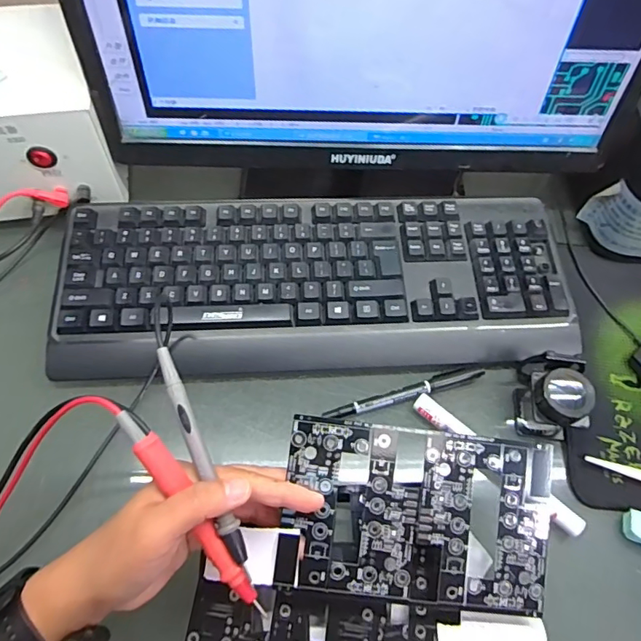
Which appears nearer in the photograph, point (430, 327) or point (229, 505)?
point (229, 505)

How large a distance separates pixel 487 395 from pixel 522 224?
160 millimetres

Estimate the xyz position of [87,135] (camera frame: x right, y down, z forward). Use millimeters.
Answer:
(-190, -151, 409)

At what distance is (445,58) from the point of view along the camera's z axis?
15.04 inches

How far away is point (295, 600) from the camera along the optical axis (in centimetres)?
31.4

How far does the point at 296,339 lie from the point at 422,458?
14.8cm

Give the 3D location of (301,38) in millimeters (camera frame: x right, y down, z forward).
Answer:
(-14, -207, 368)

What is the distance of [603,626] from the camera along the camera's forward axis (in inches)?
13.42

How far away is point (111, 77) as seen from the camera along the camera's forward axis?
388 millimetres

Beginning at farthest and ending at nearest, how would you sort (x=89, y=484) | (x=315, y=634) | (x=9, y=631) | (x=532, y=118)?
1. (x=532, y=118)
2. (x=89, y=484)
3. (x=315, y=634)
4. (x=9, y=631)

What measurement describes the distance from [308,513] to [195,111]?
1.058 ft

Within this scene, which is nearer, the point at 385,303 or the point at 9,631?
the point at 9,631

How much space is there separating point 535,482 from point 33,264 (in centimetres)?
45.0

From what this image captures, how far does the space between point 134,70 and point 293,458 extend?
12.39 inches

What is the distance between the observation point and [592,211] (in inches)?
18.80

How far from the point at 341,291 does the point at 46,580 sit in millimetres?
277

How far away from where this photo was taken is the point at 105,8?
13.83 inches

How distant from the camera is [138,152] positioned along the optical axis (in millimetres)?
452

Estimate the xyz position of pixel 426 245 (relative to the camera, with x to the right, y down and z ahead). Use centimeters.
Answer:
(9.4, -6.7, 44.3)

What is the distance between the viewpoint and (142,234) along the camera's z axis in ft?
1.422

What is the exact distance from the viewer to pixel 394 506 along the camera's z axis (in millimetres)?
308

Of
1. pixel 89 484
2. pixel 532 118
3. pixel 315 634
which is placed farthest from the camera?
pixel 532 118
